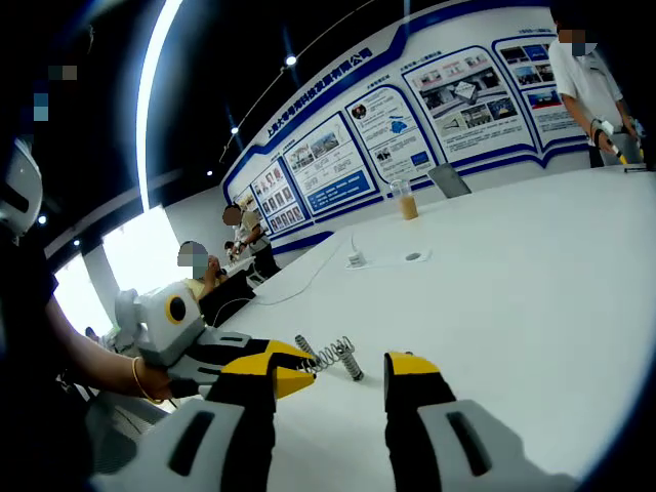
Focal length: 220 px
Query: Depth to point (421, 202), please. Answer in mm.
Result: Around 2128 millimetres.
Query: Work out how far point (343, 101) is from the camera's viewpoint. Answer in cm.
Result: It's about 199.5 centimetres away.
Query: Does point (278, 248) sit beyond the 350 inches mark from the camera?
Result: no
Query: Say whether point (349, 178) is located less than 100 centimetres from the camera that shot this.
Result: no
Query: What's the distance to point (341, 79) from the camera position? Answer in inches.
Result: Looks like 72.6 inches.
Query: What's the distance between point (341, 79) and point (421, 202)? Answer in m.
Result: About 1.675 metres apart.
